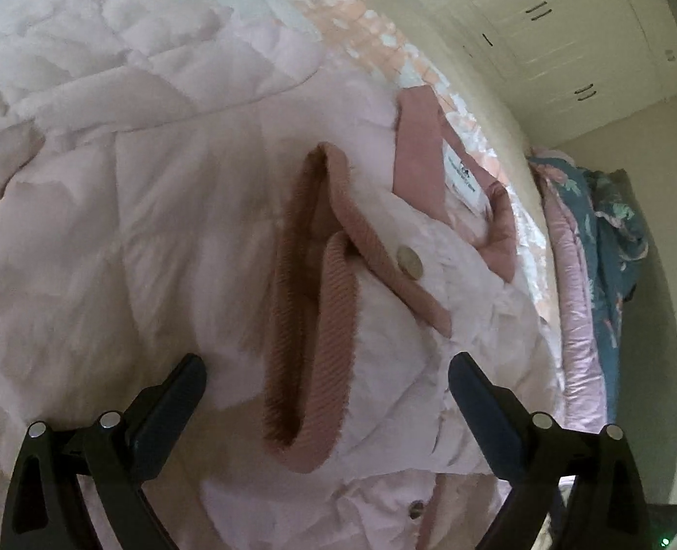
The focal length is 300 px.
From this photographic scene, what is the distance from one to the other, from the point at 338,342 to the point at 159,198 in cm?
8.3

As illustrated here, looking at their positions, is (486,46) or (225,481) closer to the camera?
(225,481)

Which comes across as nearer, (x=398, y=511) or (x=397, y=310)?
(x=397, y=310)

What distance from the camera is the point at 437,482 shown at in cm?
16.7

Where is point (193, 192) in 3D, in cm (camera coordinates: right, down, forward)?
(-5.7, -3.3, 10.7)

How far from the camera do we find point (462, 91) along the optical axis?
59.4 cm

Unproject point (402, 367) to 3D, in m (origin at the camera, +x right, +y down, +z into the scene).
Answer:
(0.022, 0.032, 0.099)

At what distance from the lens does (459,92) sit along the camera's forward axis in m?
0.56

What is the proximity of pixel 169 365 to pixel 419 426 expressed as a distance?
0.10 metres

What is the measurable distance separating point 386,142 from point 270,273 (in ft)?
0.49

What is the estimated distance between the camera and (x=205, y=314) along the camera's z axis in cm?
10.2

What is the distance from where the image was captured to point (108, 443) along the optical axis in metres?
0.05

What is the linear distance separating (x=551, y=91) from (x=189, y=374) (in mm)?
2852

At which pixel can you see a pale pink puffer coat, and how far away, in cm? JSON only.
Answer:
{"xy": [82, 257], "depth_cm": 7.3}

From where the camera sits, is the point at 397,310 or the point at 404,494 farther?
the point at 404,494

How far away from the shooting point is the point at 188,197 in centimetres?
10.5

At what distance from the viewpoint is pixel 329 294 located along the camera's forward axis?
0.09 metres

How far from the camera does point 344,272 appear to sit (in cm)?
9.0
